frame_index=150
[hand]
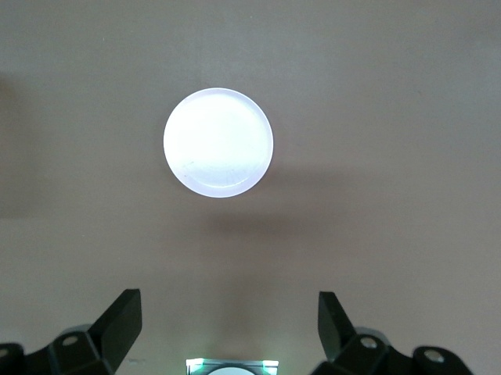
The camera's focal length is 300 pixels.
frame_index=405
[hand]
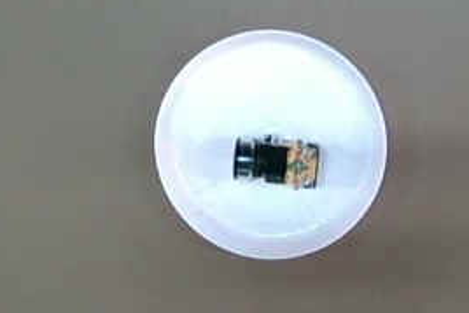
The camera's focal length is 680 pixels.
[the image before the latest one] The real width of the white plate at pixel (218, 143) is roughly 186 mm.
